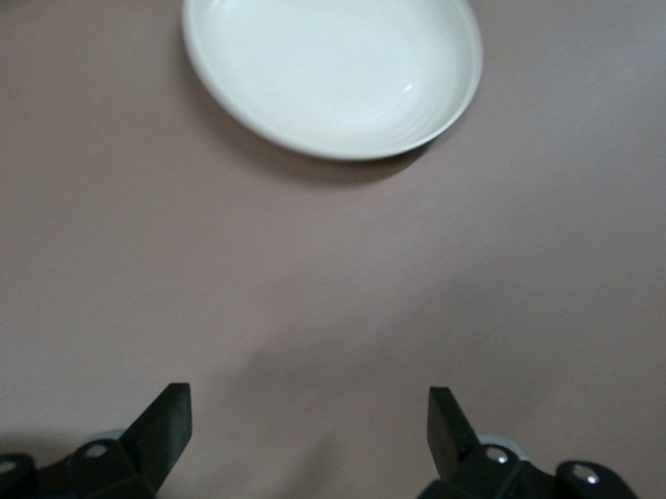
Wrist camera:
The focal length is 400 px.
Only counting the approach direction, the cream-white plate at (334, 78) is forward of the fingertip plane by 139 mm.
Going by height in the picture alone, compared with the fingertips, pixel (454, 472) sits lower.
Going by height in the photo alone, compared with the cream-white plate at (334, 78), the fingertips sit lower.
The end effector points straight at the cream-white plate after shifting 9 mm right and 176 mm up.
